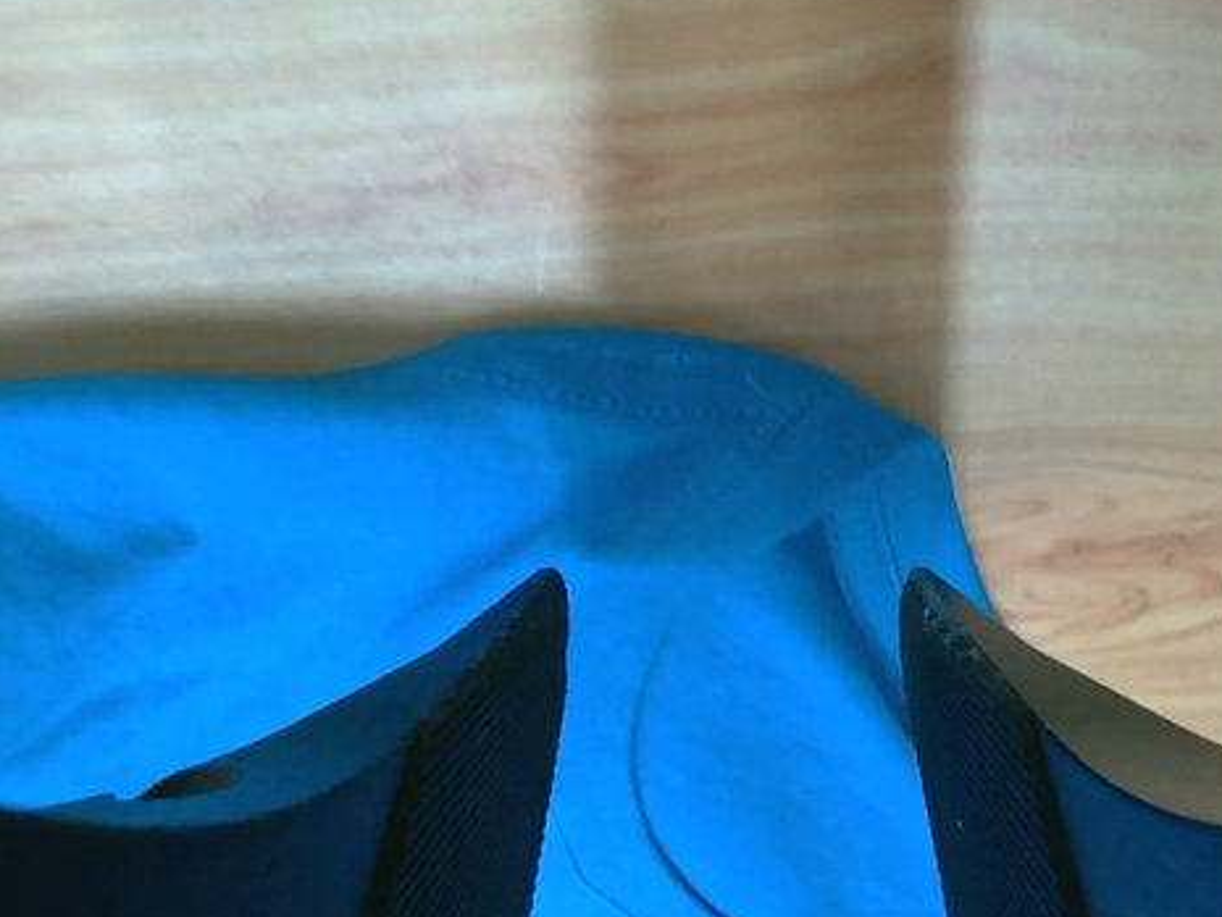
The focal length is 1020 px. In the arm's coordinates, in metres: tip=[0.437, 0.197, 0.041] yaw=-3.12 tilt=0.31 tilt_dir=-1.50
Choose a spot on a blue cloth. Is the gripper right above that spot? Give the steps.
Blue cloth: pixel (166, 563)
Going straight down, the gripper lands at: (737, 547)
Gap right in the picture ≈ -0.091 m
Gap up in the picture ≈ -0.003 m
Picture right, in the arm's axes = (cos(yaw), sin(yaw)) = (cos(-3.12), sin(-3.12)) = (-1.000, -0.022)
Picture up, in the arm's axes = (-sin(yaw), cos(yaw)) = (0.022, -1.000)
Move = gap right × picture right + gap up × picture up = -0.091 × (-1.000, -0.022) + (-0.003) × (0.022, -1.000) = (0.091, 0.005) m
Target = tip + move = (0.437, 0.197) + (0.091, 0.005) = (0.528, 0.202) m
Distance to move = √(0.091² + 0.005²) = 0.091 m
Lined up (within 0.02 m)? 0.091 ≥ 0.02, so no
